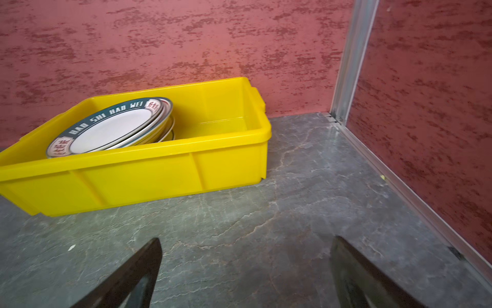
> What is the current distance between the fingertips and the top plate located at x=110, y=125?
34.6cm
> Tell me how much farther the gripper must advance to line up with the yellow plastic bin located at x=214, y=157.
13.4cm
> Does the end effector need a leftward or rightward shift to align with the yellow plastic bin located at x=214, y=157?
left
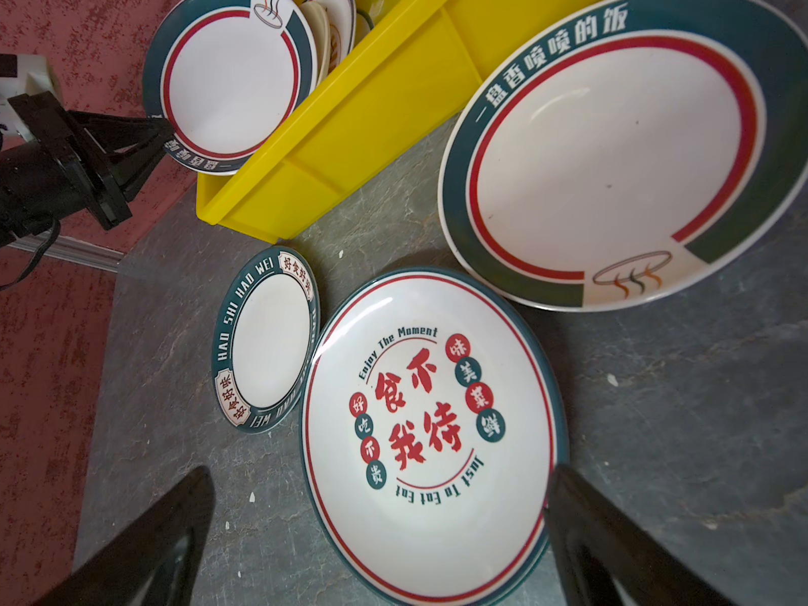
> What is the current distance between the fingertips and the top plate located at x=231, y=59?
35.4cm
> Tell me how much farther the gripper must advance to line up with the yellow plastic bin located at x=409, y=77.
21.1cm
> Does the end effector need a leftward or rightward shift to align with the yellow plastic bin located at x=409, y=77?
right
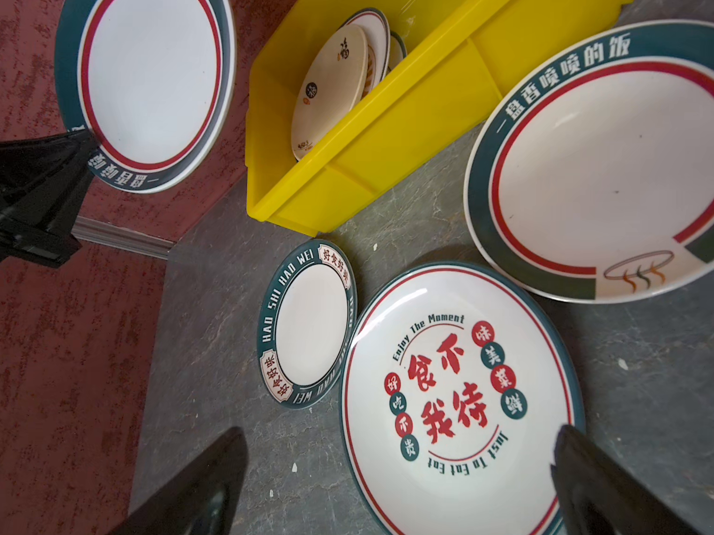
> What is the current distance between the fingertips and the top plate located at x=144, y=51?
30.2cm
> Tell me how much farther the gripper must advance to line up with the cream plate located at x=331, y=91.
36.7cm
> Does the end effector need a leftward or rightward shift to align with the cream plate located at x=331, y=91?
left
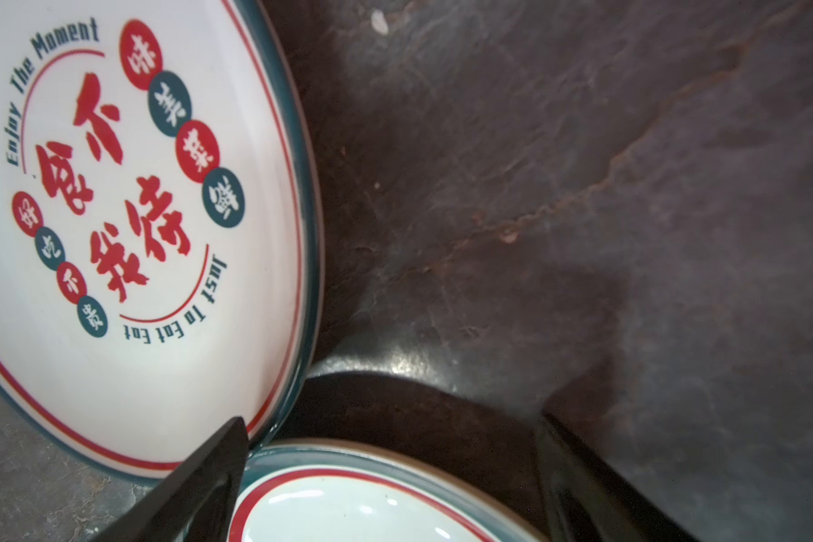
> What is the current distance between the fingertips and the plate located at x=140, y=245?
11.1cm
